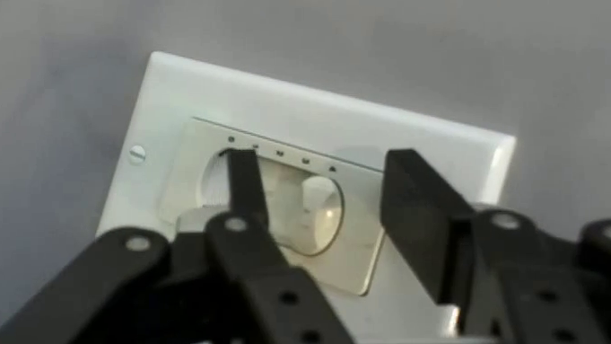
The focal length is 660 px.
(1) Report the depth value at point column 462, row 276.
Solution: approximately 5.4 inches
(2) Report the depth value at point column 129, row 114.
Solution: approximately 8.6 inches
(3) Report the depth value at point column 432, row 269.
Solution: approximately 5.9 inches
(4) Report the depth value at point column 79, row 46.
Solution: approximately 8.9 inches
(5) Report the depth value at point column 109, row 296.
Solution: approximately 4.0 inches
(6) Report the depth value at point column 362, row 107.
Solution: approximately 7.5 inches
